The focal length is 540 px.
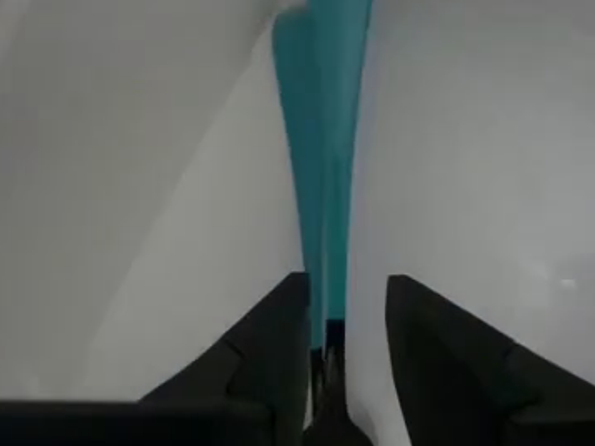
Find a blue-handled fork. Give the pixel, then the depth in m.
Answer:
(330, 105), 0.135 m

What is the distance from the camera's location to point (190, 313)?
6.49 inches

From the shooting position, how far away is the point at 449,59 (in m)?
0.149

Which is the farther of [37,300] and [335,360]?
[37,300]

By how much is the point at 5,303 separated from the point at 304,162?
0.370 feet

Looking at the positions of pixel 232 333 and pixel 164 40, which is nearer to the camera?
pixel 232 333

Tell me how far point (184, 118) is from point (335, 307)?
76 mm

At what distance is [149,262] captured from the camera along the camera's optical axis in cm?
16.8

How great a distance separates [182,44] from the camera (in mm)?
169

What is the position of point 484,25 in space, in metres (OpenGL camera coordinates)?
(0.052, 0.055, -0.147)

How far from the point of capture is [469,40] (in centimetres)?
14.8

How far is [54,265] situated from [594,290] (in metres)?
0.161

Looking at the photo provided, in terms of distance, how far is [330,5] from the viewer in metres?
0.134

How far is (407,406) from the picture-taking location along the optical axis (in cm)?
9.3

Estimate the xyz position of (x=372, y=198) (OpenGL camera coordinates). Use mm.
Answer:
(21, 7, -153)

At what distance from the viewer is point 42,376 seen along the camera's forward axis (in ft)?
0.581

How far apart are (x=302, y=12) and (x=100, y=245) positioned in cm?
9.4
